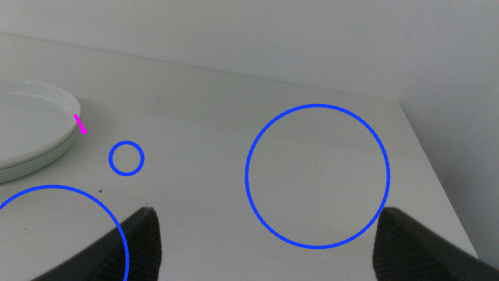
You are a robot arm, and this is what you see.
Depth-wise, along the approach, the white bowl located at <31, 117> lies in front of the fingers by 0.30 meters.
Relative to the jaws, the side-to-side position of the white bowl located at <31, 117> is 0.26 meters to the left.
